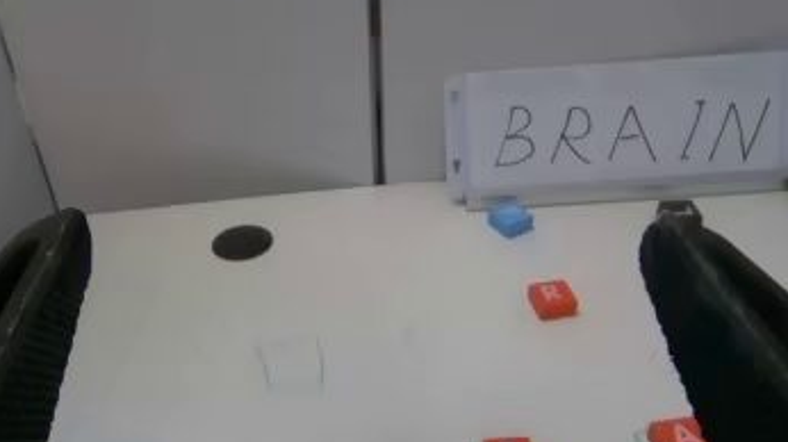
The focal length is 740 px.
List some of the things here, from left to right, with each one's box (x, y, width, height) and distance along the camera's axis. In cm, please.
blue block: [487, 203, 46, 36], 67.1 cm
red letter block: [528, 280, 50, 41], 57.8 cm

